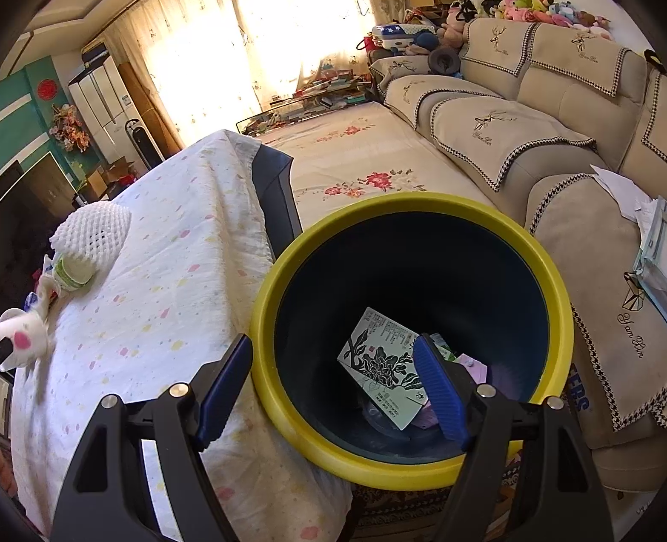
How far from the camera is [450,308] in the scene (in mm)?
270

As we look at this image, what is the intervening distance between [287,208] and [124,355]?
420 millimetres

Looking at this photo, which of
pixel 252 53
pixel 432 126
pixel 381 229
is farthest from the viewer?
pixel 252 53

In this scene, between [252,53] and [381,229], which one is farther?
[252,53]

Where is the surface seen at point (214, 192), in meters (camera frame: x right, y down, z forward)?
(-0.123, -0.081, 0.244)

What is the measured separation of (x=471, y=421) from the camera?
61 millimetres

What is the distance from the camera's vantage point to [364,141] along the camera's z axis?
141.9cm

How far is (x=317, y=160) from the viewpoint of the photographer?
1400 mm

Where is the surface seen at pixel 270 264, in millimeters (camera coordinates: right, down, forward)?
(-64, -7, 261)

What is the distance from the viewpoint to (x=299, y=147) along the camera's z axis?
1.607 metres

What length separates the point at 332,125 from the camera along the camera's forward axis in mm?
1737

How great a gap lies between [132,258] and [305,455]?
24.5cm

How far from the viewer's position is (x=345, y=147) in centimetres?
142.3

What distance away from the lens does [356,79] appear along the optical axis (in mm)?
1926

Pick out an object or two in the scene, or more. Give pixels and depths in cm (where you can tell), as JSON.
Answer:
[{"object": "yellow-rimmed dark bin", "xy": [565, 299]}, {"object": "sofa", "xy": [526, 133], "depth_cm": 59.9}, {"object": "printed card", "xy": [382, 368], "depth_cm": 27.4}]

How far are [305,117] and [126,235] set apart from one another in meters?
2.214

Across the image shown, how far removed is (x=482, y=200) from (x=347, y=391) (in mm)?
900

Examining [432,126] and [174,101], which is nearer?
[432,126]
